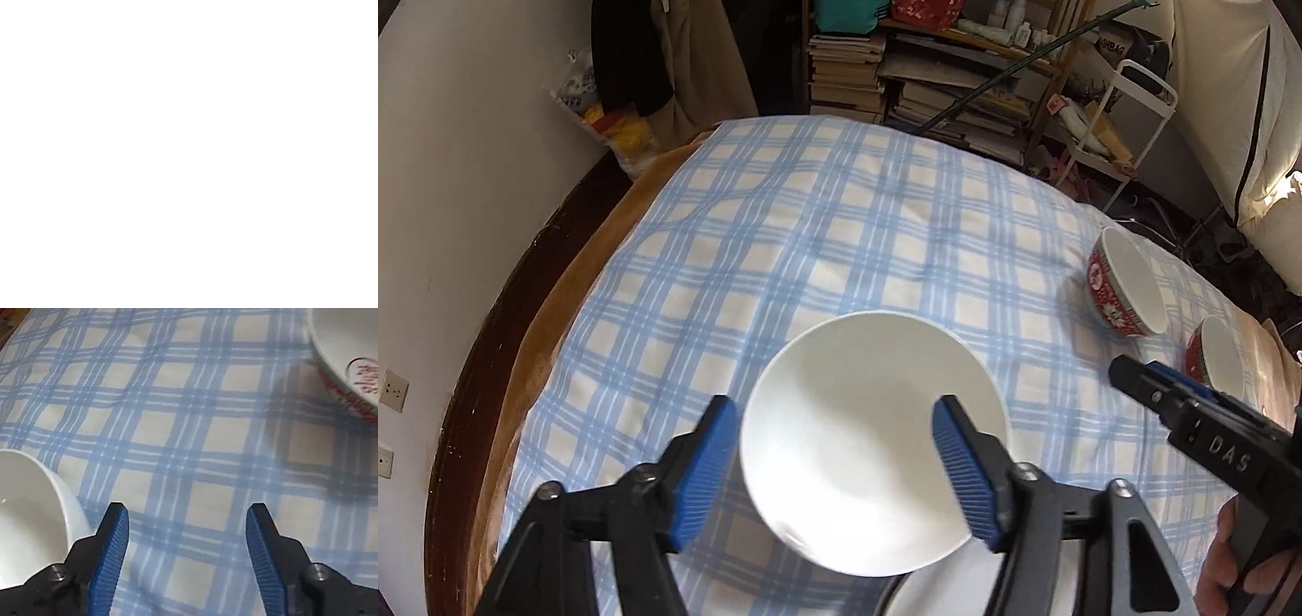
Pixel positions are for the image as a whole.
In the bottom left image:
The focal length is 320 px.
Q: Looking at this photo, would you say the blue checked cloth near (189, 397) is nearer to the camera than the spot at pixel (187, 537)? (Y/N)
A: N
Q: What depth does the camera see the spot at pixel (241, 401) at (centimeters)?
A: The camera is 22.3 cm from the spot at pixel (241, 401).
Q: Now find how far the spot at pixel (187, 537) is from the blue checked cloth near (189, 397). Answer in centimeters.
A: Just about 10.5 cm.
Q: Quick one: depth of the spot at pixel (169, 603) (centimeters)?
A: About 19.1 cm from the camera.
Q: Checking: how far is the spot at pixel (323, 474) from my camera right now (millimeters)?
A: It's about 186 mm away.
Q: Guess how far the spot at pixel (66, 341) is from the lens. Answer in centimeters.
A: 32.6 cm or so.
